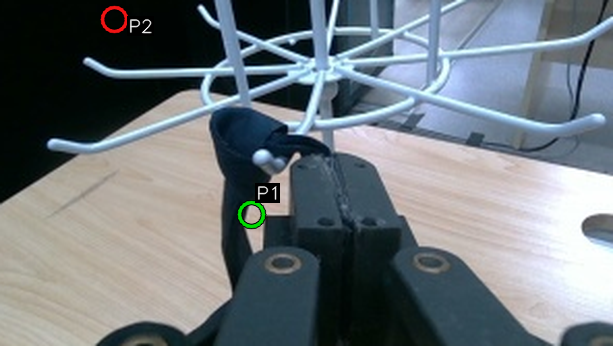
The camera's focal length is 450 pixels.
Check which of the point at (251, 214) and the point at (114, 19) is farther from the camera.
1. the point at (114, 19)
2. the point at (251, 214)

1

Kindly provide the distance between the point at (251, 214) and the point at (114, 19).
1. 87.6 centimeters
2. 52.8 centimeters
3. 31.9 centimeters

1

